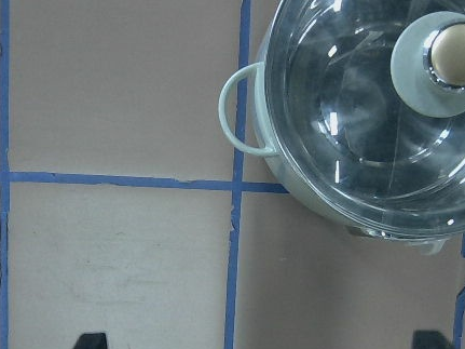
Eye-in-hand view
Along the tool axis, the pot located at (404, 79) sits beyond the tool tip by 20.2 centimetres.
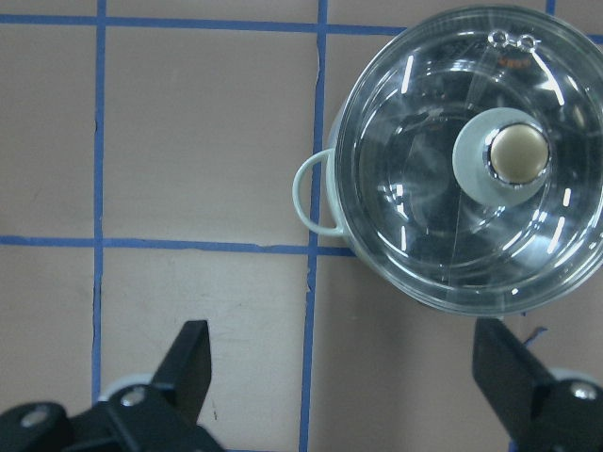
Along the tool axis, the pot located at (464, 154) sits beyond the tool tip by 17.0 centimetres.
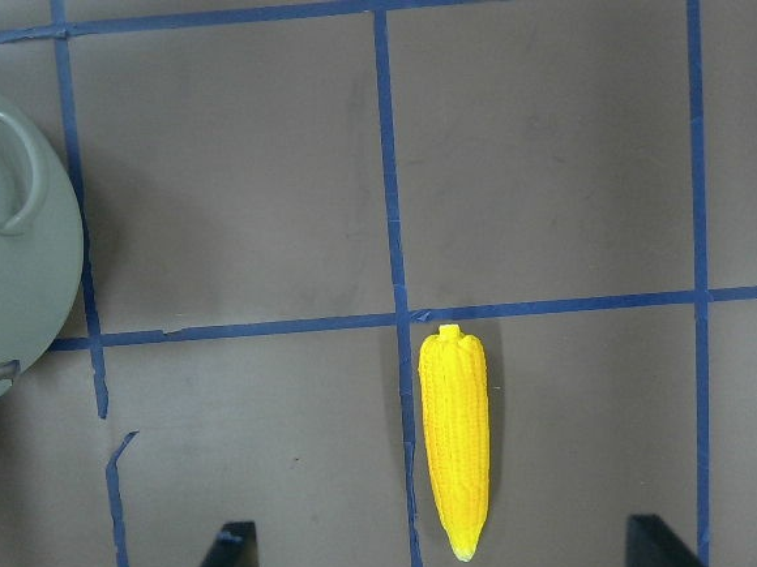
Along the tool axis, the pot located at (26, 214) sits beyond the tool tip by 20.4 centimetres.
